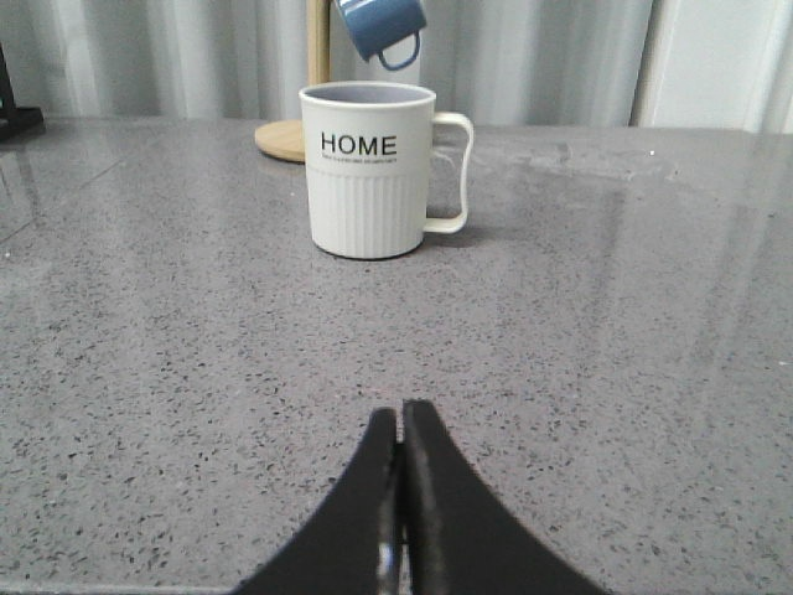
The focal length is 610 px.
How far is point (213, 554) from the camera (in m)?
0.19
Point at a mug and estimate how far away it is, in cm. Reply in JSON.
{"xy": [367, 130], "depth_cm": 34.7}
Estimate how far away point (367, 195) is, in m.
0.37
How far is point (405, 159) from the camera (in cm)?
36.3
